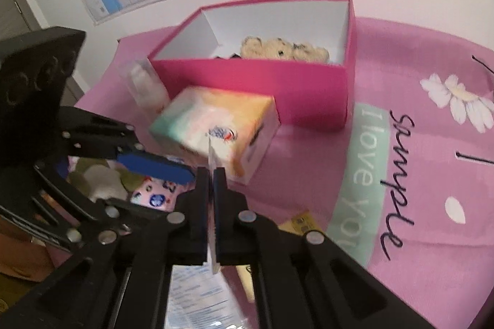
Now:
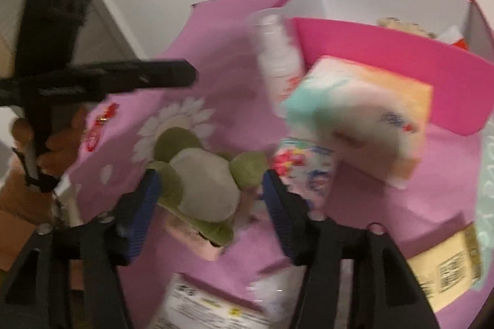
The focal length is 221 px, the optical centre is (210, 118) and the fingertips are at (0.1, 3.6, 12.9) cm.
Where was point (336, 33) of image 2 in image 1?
[189, 68]
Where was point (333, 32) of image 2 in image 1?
[187, 68]
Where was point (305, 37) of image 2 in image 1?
[169, 74]
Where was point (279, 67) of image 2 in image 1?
[147, 102]
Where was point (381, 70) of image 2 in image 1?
[228, 91]
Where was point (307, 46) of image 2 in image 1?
[171, 82]
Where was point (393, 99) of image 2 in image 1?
[224, 115]
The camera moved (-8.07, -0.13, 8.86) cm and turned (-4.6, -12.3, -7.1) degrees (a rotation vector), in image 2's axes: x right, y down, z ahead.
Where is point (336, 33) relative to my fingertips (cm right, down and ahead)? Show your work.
Same point in image 1: (189, 68)
Lens distortion: too large to triangulate
Depth: about 17.7 cm
Right of the camera: about 12.3 cm
Down from the camera: about -8.3 cm
From the fingertips = (right, down, depth) - fingertips = (12.3, -8.3, 17.7) - (0.1, 3.6, 12.9) = (12.2, -11.9, 4.8) cm
Between the fingers? no
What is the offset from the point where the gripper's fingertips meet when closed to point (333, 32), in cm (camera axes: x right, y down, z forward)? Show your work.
Same point in image 1: (187, 68)
Lens distortion: too large to triangulate
Depth: about 17.9 cm
Right of the camera: about 12.0 cm
Down from the camera: about -8.4 cm
From the fingertips = (right, down, depth) - fingertips = (12.0, -8.4, 17.9) - (0.1, 3.6, 12.9) = (11.9, -12.0, 5.0) cm
Between the fingers? no
